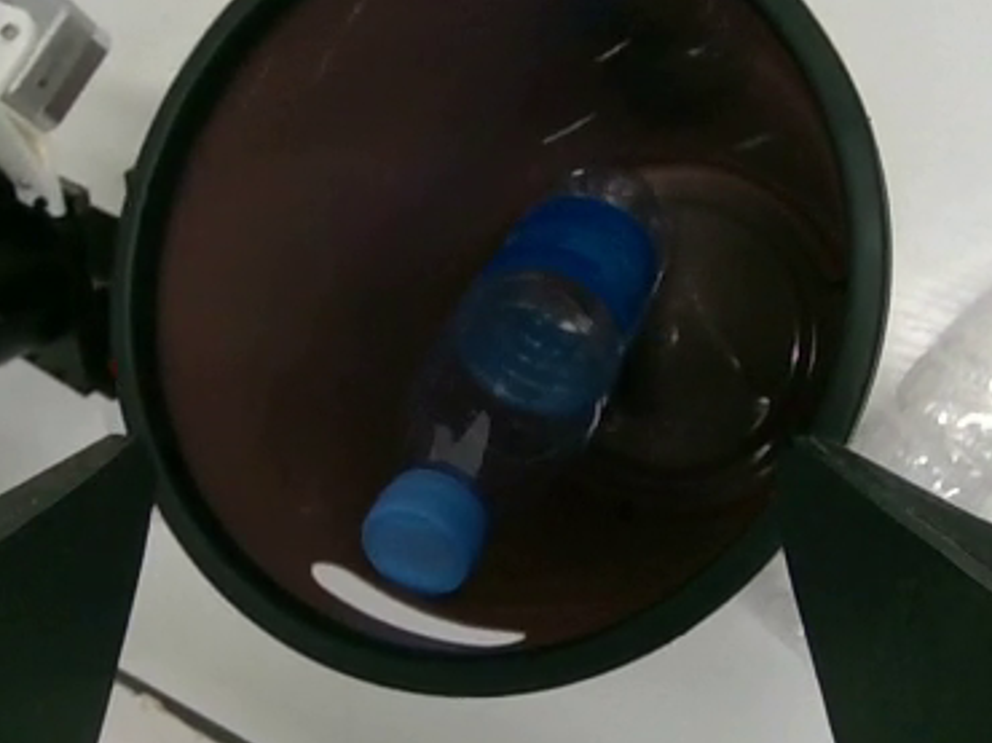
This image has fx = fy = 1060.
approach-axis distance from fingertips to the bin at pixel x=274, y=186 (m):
0.15
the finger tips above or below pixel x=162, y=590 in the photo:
above
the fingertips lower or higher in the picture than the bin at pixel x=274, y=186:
lower
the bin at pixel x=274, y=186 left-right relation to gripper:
left
